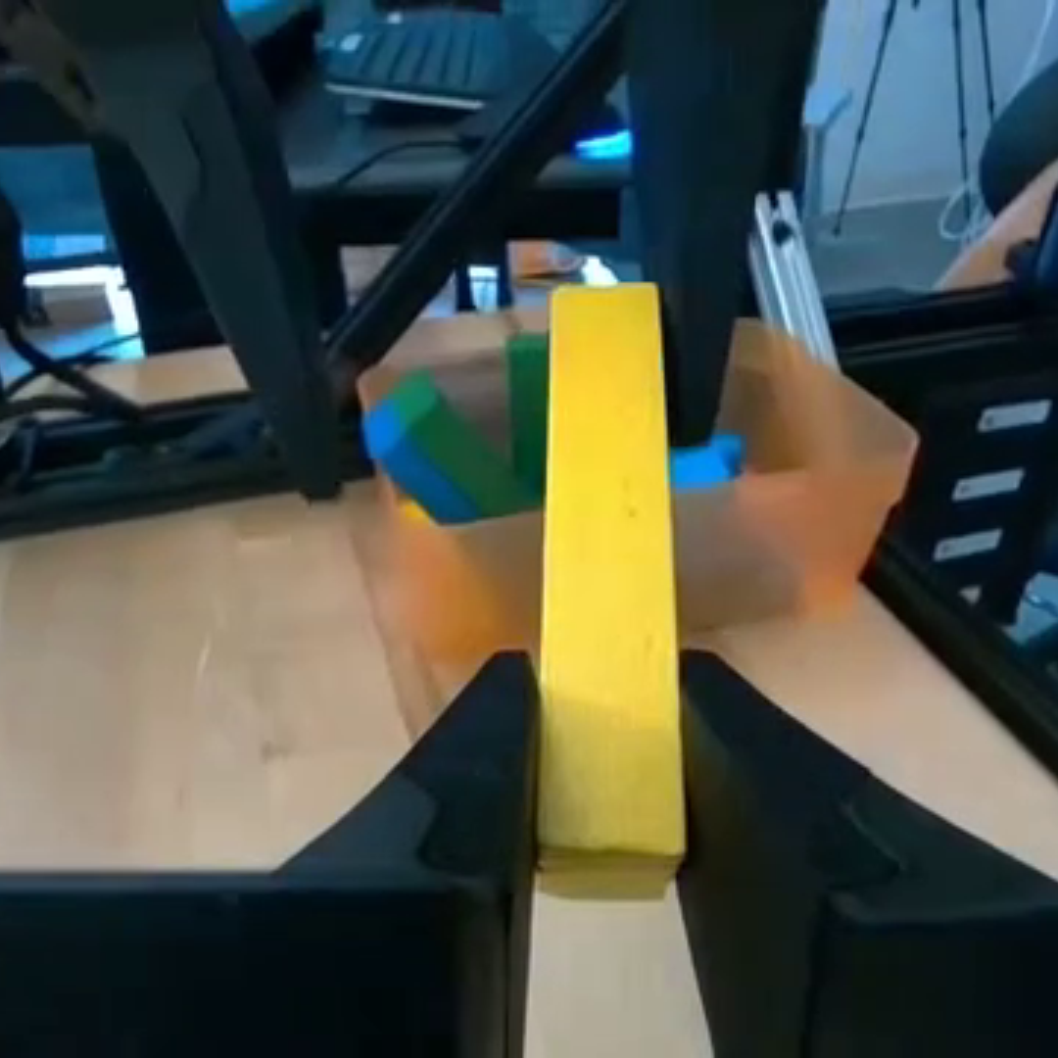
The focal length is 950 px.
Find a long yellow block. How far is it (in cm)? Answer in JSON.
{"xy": [609, 827], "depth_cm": 9.0}
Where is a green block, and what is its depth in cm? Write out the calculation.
Location: (524, 354)
Endpoints: (527, 333), (527, 486)
Apparent size = 486 - 333 = 153 px
True size ≈ 5.6 cm
Distance from the camera = focal length * true size / apparent size = 950 * 5.6 / 153 = 34.8 cm
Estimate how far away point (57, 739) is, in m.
0.315
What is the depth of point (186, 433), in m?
0.456
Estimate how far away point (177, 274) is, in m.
0.702
